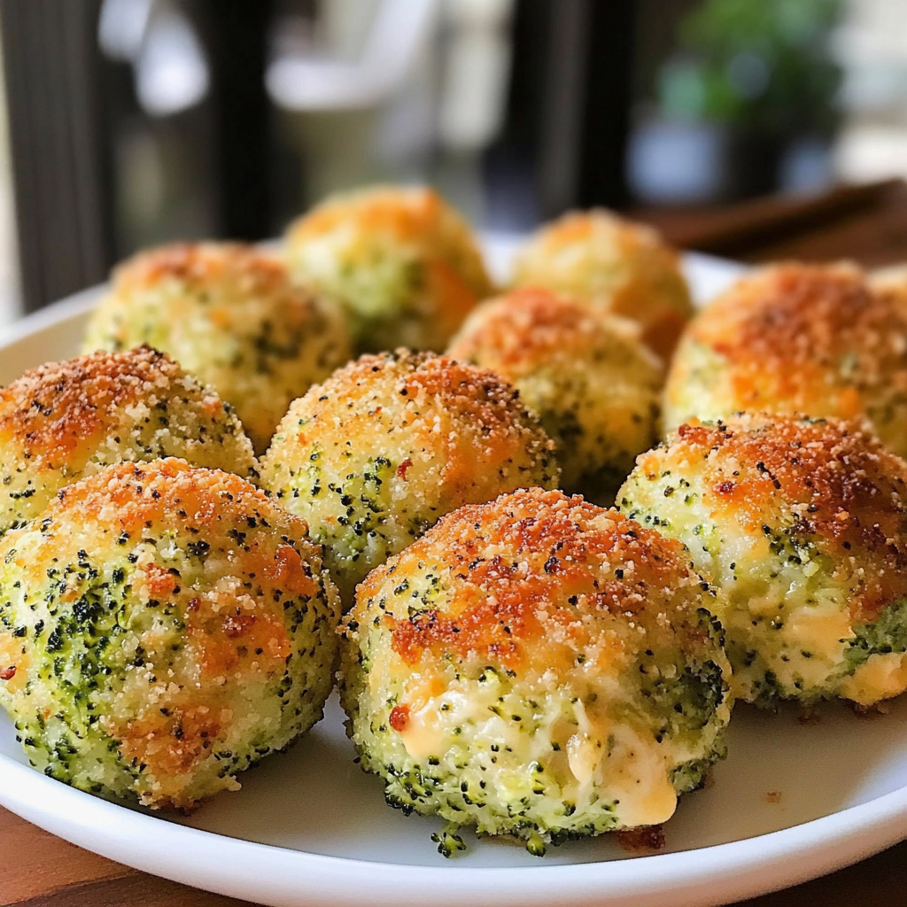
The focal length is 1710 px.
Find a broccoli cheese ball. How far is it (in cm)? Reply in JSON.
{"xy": [537, 671], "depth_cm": 21.2}
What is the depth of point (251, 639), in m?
0.221
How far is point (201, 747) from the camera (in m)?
0.218
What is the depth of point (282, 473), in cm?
26.3
